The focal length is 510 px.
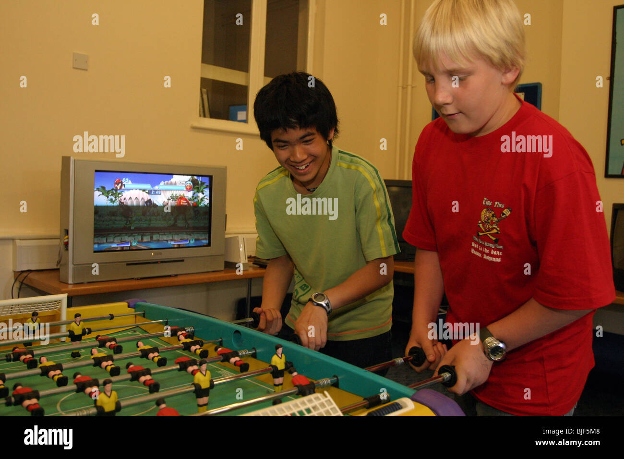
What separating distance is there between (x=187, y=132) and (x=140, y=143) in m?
0.34

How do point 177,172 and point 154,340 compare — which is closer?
point 154,340

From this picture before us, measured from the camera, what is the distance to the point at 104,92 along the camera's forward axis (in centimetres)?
301

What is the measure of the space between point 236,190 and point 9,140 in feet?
4.83

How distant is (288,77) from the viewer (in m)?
1.54

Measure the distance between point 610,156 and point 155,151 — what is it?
9.50ft

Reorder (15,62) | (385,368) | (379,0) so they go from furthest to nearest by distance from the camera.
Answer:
(379,0)
(15,62)
(385,368)

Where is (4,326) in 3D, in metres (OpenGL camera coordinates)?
(-0.89, -0.28, -1.46)

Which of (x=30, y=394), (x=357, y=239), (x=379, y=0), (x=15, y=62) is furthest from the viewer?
(x=379, y=0)

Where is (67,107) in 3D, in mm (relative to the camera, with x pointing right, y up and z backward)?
(-1386, 690, -2869)

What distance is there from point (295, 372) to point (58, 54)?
2494mm

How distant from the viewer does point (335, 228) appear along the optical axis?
5.08 feet

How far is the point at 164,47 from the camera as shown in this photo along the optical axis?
325 cm

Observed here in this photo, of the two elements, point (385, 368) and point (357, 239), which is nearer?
point (385, 368)

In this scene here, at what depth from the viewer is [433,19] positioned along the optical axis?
100 cm

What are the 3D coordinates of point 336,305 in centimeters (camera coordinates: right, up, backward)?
(7, -21, -141)

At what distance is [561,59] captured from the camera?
3385 millimetres

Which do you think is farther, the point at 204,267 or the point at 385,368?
the point at 204,267

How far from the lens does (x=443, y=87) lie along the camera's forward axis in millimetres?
980

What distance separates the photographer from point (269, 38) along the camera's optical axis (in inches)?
157

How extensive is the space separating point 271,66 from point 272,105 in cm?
275
